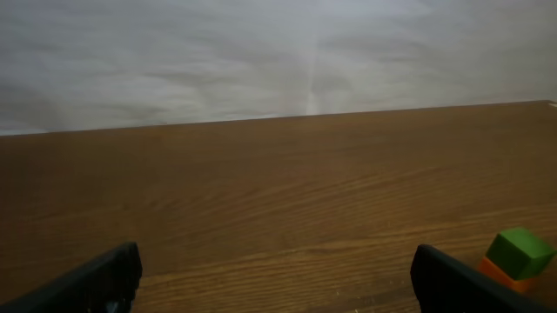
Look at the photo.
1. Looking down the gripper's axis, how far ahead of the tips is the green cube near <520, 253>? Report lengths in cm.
9.6 centimetres
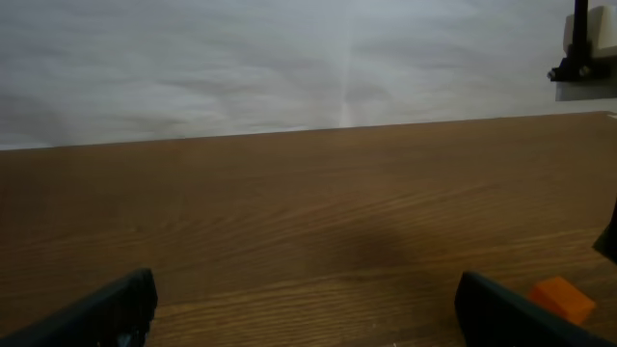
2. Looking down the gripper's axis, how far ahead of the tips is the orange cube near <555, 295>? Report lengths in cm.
10.4 centimetres
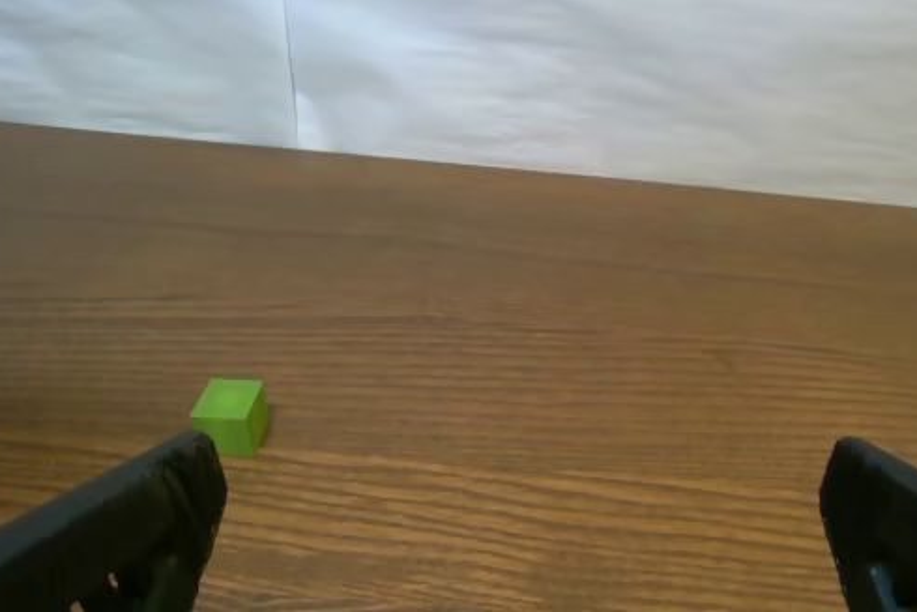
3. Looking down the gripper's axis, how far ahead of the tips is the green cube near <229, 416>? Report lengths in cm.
15.4 centimetres
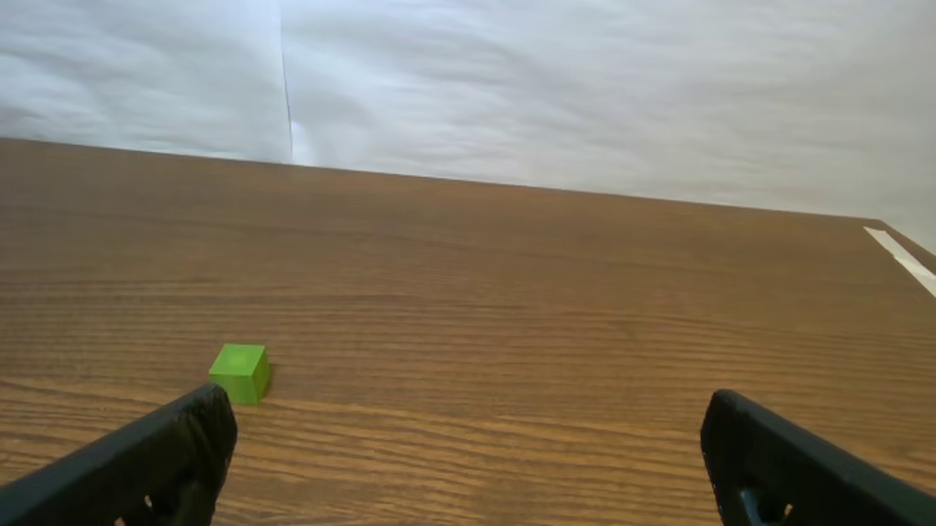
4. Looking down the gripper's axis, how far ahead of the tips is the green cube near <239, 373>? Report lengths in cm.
15.4 centimetres
